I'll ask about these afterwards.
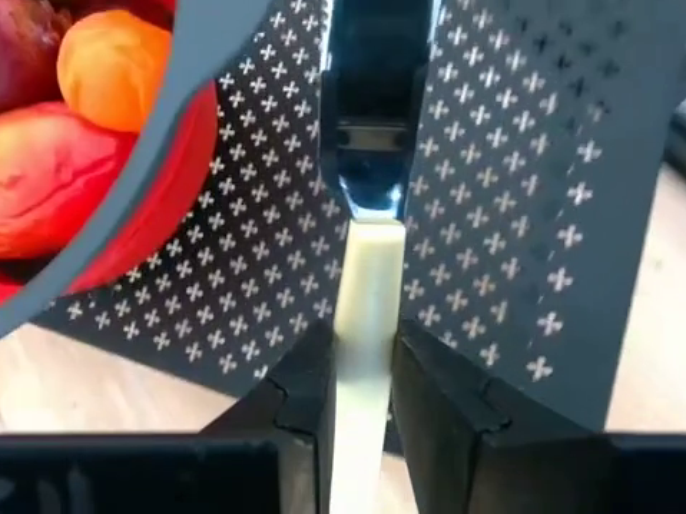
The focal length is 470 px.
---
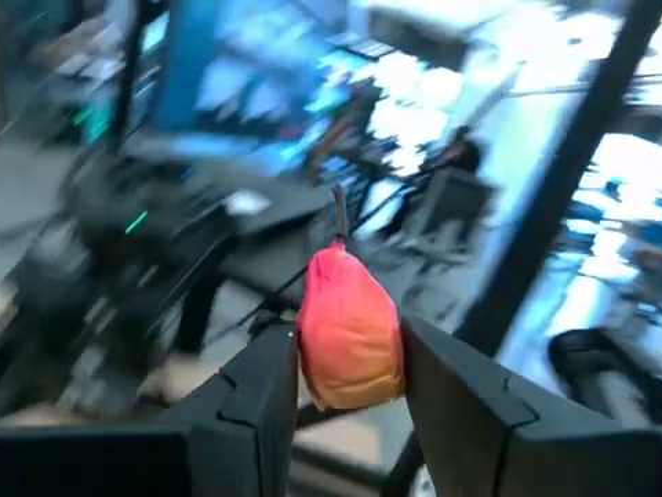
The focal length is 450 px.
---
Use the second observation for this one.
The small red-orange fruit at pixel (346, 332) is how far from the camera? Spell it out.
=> ten centimetres
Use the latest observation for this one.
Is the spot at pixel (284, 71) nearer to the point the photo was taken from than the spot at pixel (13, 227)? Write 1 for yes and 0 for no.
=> 1
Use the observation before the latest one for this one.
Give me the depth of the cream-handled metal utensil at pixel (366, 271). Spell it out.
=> nine centimetres
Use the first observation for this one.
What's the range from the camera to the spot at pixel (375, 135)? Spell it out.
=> nine centimetres
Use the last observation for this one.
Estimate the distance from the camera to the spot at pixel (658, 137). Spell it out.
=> three hundred eighty-seven centimetres
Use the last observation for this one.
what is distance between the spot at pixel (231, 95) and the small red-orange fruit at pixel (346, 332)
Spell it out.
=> one hundred three centimetres
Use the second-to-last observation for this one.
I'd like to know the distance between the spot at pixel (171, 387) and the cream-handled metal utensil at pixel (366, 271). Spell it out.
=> twenty-nine centimetres
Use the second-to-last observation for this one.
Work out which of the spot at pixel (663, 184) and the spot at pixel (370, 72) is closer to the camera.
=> the spot at pixel (370, 72)
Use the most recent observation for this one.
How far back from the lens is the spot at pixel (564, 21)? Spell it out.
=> three hundred sixty-three centimetres
